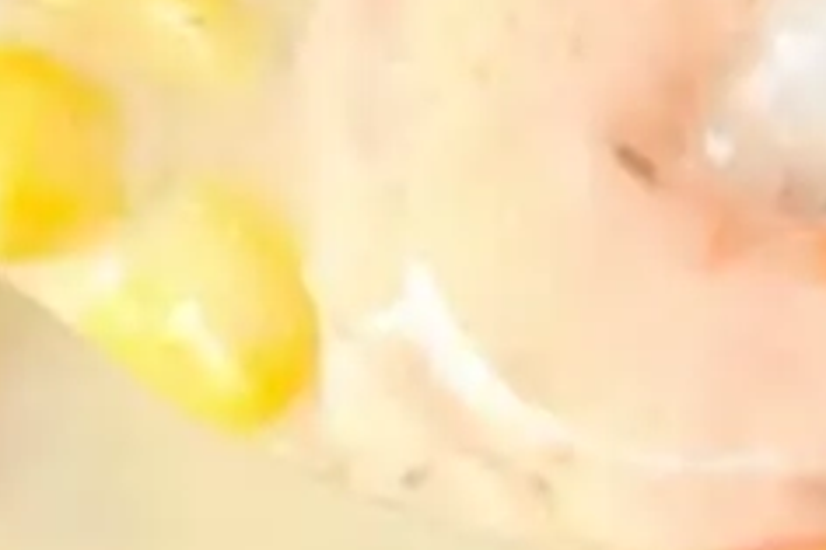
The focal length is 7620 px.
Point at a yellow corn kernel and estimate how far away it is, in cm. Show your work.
Position in the image: (208, 306)
Edge pixels: (145, 215), (281, 415)
Size in the image = sqrt((281 - 145)**2 + (415 - 215)**2) = 242 px
Actual size ~ 1.0 cm
Depth = focal length * actual size / size in the image = 7620 * 1.0 / 242 = 31.5 cm
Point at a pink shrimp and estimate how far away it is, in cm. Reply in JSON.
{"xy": [715, 250], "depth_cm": 31.3}
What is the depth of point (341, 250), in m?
0.322
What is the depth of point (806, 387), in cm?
31.2
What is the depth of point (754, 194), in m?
0.320
